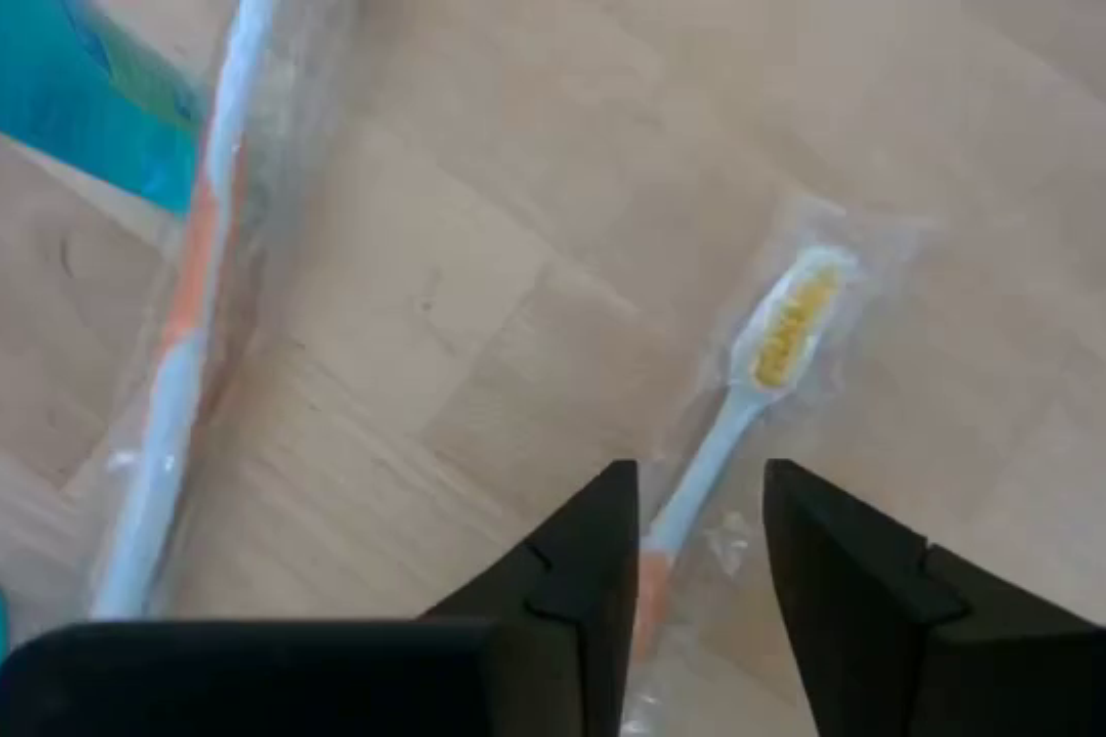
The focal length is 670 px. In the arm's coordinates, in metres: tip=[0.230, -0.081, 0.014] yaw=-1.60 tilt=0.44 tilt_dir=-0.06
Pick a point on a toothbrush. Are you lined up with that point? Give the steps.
Toothbrush: at (771, 355)
Going straight down, the gripper lands at: (687, 476)
Error right in the picture ≈ 0.016 m
Error up in the picture ≈ 0.023 m
Picture right, in the arm's axes = (cos(yaw), sin(yaw)) = (cos(-1.60), sin(-1.60)) = (-0.029, -1.000)
Picture up, in the arm's axes = (-sin(yaw), cos(yaw)) = (1.000, -0.029)
Move = error right × picture right + error up × picture up = 0.016 × (-0.029, -1.000) + 0.023 × (1.000, -0.029) = (0.023, -0.017) m
Goal = tip + move = (0.230, -0.081) + (0.023, -0.017) = (0.253, -0.098) m
Length of the move = √(0.023² + (-0.017)²) = 0.029 m
Lined up (within 0.02 m)? 0.029 ≥ 0.02, so no
